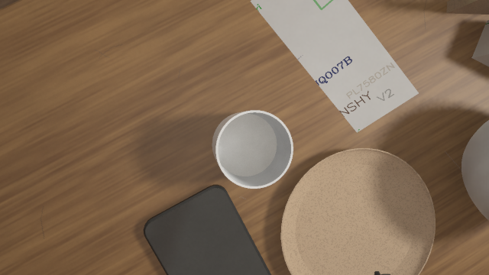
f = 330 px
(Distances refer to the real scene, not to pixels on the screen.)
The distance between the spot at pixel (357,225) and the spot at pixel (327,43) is 6.3 in.
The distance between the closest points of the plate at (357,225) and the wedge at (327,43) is 0.6 in.
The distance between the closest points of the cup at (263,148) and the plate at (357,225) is 1.0 in.
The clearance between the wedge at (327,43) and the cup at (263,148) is 2.1 in.
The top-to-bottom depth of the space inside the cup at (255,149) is 1.7 in.
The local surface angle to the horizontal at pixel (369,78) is 31 deg.
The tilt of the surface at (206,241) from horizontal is 0 deg.
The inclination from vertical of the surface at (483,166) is 8 deg.
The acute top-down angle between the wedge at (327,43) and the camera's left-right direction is 49 deg.
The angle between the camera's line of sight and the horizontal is 81 deg.
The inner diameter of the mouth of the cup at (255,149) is 2.0 in.
